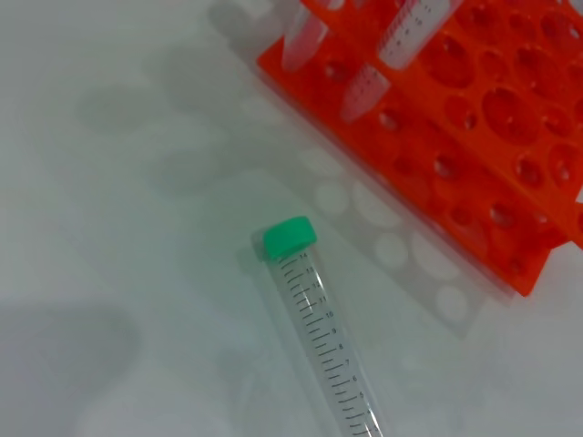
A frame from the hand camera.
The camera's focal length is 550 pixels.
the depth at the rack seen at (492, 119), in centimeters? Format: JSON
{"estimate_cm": 24.2}
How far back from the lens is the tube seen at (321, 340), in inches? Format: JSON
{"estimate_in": 8.6}
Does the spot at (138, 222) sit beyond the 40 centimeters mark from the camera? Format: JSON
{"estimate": false}
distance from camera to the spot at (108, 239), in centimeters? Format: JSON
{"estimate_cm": 21.2}
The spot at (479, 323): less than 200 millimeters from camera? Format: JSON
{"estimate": false}
